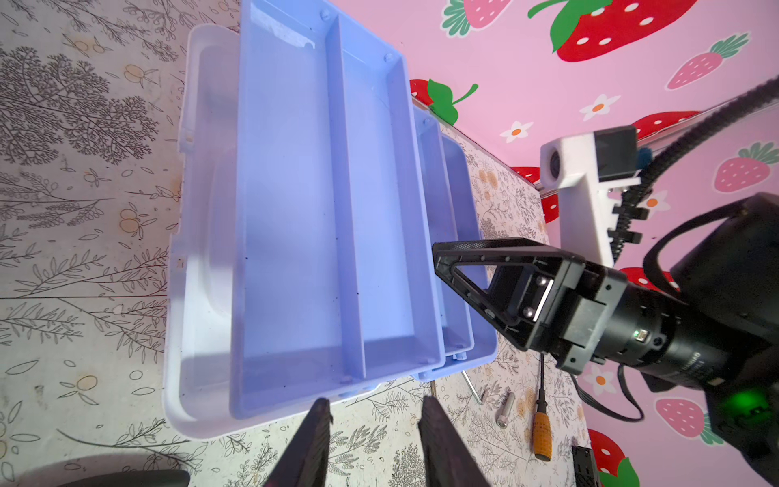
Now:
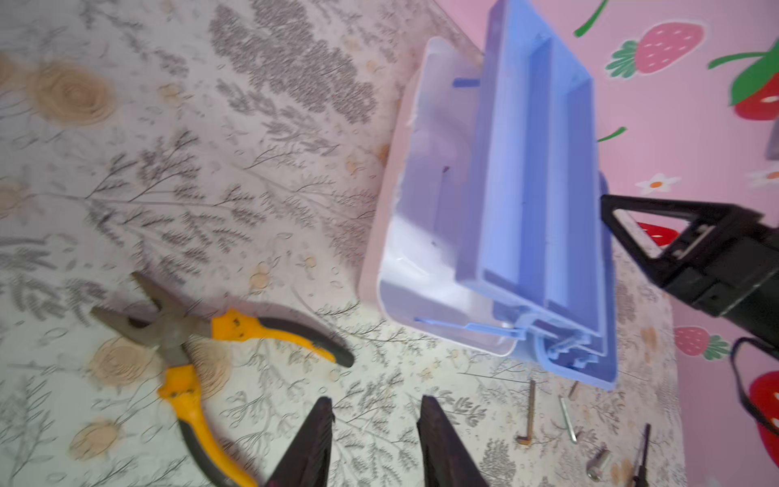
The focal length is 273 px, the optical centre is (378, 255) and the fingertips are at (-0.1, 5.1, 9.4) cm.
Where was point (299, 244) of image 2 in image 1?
[56, 368]
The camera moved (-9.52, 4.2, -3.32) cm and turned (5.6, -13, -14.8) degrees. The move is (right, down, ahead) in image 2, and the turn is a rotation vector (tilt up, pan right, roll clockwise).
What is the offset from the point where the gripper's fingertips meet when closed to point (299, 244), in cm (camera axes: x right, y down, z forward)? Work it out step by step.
In image 1: (56, 368)
Lens distortion: small
With the camera's turn undone = (56, 368) rotated by (-5.6, 13, 14.8) degrees = (152, 308)
Disparity in x = 152 - 299 = -147 px
Pixels from centre = 152 - 378 = -226 px
Depth = (focal length * move right - pixels from centre * move ahead) / disparity = (273 * (-9.52) - (-226) * (-3.32)) / (-147) = (-2598.96 - 750.32) / (-147) = -3349.28 / (-147) = 22.8 cm
Right of the camera = (x - centre x) * depth / focal length = (299 - 378) * 22.8 / 273 = -6.6 cm
Down from the camera = (y - centre y) * depth / focal length = (244 - 255) * 22.8 / 273 = -0.9 cm
From the fingertips = (right, down, depth) - fingertips = (-6.6, -0.9, 22.8) - (-0.1, 5.1, 9.4) = (-6.5, -6.0, 13.4) cm
Would closing now pinch that exact spot? no
